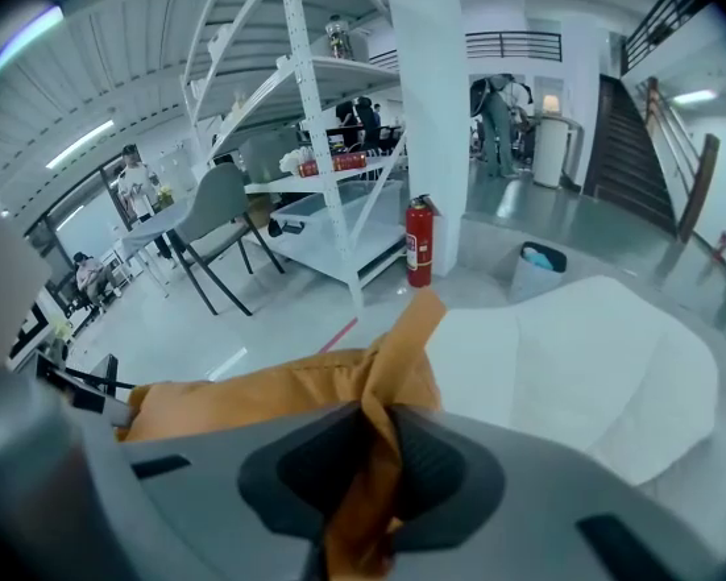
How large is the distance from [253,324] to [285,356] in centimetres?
35.8

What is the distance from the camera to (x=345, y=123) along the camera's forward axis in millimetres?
3072

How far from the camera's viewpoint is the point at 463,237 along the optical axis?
1.025 meters

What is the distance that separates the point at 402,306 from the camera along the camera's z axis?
959mm

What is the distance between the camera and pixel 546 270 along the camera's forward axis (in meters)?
0.610

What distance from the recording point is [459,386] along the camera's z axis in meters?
0.229

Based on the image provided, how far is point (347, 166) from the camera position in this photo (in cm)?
72.7

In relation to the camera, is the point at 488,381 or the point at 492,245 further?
the point at 492,245

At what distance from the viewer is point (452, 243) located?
1.010 meters

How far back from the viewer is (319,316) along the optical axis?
1005 mm

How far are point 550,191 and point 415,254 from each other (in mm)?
1747

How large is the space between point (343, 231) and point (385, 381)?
72.4 cm

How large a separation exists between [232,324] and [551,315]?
1.377 m

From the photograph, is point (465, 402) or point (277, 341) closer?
point (465, 402)

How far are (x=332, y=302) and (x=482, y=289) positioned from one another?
80.7 cm

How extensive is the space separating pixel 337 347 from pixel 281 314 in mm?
439

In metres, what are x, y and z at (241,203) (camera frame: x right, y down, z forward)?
(-0.657, -0.475, 0.963)

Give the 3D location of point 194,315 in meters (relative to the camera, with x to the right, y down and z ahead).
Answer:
(-1.270, 0.167, 1.259)

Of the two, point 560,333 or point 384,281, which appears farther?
point 384,281

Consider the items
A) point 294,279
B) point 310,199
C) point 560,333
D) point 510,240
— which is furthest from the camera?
point 294,279

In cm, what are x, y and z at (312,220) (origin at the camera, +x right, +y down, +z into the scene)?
(-20.0, -27.8, 76.9)

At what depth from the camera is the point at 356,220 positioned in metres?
0.854

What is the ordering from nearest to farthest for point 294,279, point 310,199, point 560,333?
point 560,333
point 310,199
point 294,279
